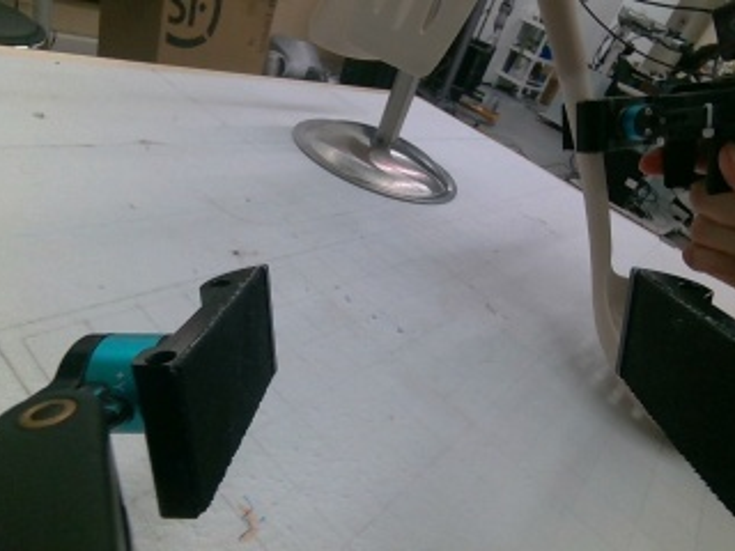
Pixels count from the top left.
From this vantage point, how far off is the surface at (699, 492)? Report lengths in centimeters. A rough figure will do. 22 centimeters
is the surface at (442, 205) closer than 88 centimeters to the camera yes
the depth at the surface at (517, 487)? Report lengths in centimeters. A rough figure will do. 19 centimeters
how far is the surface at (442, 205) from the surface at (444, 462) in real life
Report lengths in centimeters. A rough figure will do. 25 centimeters
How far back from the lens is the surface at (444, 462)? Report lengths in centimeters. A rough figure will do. 19 centimeters
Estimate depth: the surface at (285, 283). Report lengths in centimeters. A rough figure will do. 25 centimeters
